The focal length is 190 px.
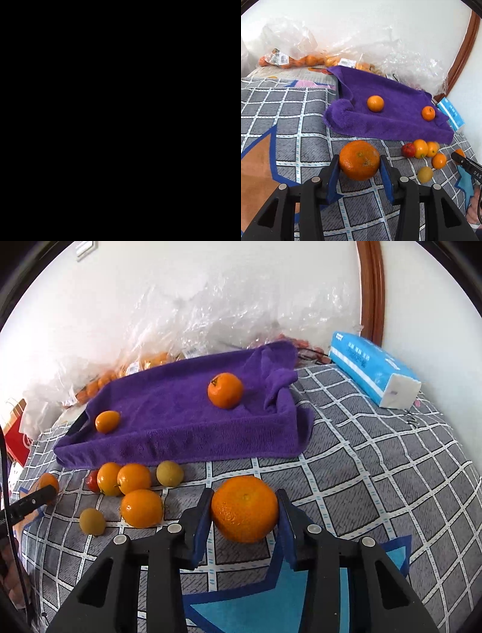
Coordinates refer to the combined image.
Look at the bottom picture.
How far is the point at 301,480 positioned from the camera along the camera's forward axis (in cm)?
14.2

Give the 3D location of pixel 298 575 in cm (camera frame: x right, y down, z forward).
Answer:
(3.4, 8.0, 9.2)

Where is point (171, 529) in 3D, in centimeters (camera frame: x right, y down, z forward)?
(-3.3, 3.8, 7.4)

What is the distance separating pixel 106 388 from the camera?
0.286 m

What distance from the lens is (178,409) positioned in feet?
0.768

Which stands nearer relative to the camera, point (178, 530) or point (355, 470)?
point (178, 530)

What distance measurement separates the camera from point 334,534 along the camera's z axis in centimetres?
10.7

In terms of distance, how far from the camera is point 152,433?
15.4cm

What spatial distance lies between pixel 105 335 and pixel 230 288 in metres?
0.395

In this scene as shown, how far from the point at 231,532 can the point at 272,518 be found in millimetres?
24

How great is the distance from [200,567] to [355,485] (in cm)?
12.7

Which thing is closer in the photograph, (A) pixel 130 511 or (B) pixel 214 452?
(A) pixel 130 511

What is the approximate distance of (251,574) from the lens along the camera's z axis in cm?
9.7

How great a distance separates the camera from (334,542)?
6.5 cm

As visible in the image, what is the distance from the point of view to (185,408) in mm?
234

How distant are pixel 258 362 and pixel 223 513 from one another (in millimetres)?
242

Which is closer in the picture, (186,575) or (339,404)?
(186,575)

